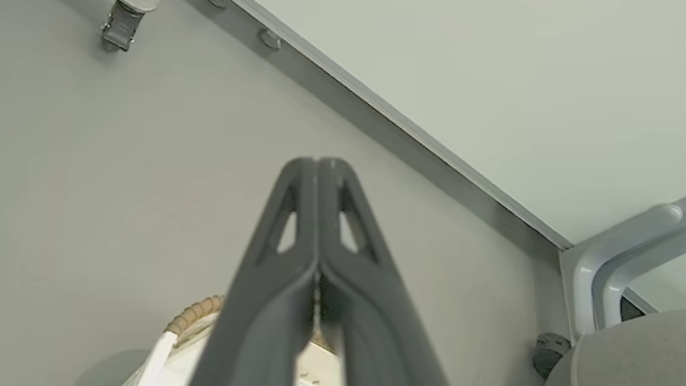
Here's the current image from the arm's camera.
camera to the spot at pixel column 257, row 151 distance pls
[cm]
71.1
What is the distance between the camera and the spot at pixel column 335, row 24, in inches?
28.4
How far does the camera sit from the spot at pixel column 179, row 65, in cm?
69.3
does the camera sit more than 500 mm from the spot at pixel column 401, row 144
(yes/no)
Yes
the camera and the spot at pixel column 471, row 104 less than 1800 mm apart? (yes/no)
Yes
